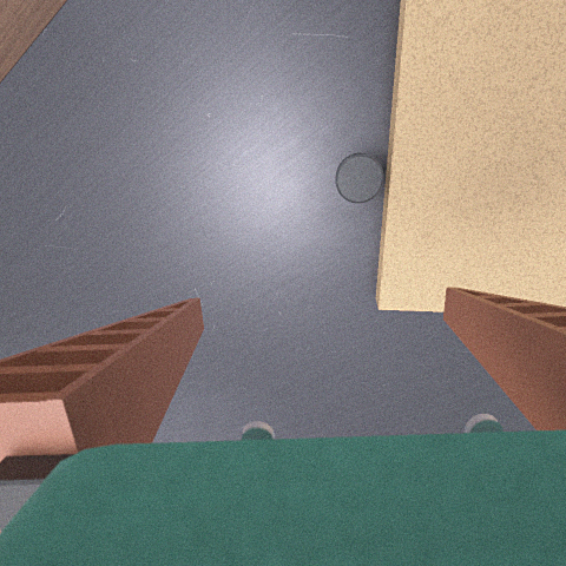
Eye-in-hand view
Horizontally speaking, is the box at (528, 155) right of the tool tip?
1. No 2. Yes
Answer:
2
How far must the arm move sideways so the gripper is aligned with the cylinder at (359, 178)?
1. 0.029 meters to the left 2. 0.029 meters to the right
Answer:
2
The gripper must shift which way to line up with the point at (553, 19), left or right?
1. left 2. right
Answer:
2
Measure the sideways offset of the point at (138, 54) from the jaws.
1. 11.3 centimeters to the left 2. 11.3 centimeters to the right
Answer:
1
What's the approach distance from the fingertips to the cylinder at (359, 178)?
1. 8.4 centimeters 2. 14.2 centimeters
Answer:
1
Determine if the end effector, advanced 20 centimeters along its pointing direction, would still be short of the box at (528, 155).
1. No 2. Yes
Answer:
1
